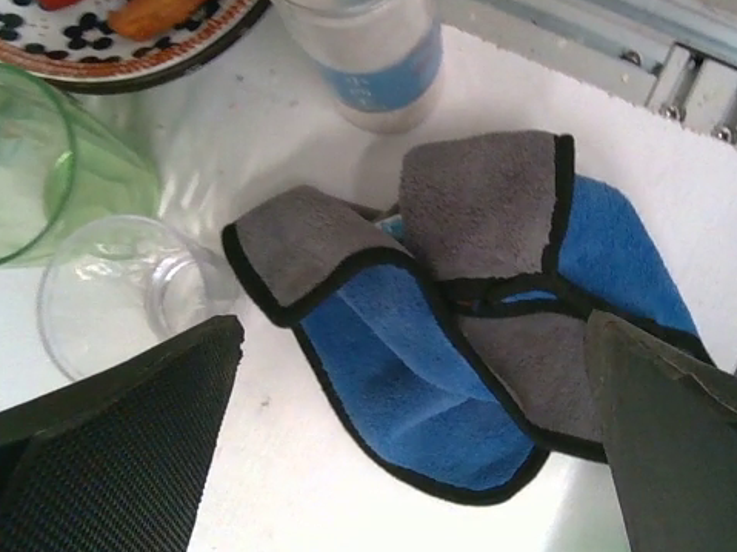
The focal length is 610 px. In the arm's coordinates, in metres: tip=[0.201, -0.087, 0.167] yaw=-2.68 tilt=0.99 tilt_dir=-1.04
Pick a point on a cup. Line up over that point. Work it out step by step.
Cup: pixel (19, 168)
Spot straight below the gripper: (427, 329)
Error right in the picture ≈ -0.206 m
Error up in the picture ≈ 0.080 m
Picture right, in the arm's axes = (cos(yaw), sin(yaw)) = (cos(-2.68), sin(-2.68)) = (-0.895, -0.445)
Picture up, in the arm's axes = (-sin(yaw), cos(yaw)) = (0.445, -0.895)
Move = error right * picture right + error up * picture up = -0.206 * (-0.895, -0.445) + 0.080 * (0.445, -0.895) = (0.220, 0.020) m
Target = tip + move = (0.201, -0.087) + (0.220, 0.020) = (0.421, -0.067) m
Length of the move = sqrt(0.220^2 + 0.020^2) = 0.221 m
Lined up already (within 0.02 m)? 0.221 >= 0.02, so no
